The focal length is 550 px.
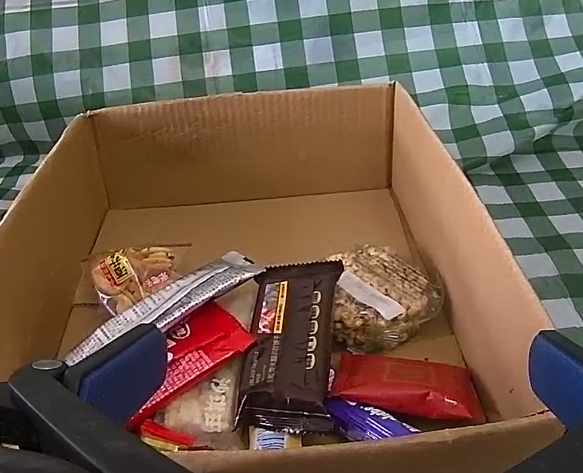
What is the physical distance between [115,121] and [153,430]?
27.0cm

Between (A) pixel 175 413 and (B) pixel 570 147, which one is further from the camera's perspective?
(B) pixel 570 147

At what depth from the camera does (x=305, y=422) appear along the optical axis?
271mm

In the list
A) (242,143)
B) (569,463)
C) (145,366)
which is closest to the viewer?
(569,463)

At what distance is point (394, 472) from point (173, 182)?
357 mm

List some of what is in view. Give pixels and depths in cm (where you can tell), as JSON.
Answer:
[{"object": "silver wrapper", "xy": [176, 305]}, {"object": "small red pouch", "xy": [403, 383]}, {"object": "purple bar", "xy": [365, 420]}, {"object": "red packet", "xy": [205, 349], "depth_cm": 31.0}, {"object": "dark chocolate bar", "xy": [295, 342]}, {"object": "open cardboard box", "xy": [459, 178]}]

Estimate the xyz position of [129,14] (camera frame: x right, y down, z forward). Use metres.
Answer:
(-0.202, -0.265, 0.620)

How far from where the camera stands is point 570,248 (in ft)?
1.495

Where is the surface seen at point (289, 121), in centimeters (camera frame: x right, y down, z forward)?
(-0.3, -9.2, 44.3)

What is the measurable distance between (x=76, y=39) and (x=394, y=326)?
53.8cm

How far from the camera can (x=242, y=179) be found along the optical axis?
0.474 meters

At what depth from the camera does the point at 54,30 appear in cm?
62.0

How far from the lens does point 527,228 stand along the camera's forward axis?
0.484 meters

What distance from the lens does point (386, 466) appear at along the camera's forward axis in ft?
0.543

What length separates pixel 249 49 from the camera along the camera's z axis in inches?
24.47

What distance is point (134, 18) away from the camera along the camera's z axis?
622 millimetres

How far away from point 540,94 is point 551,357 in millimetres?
540

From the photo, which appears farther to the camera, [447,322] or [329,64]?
[329,64]
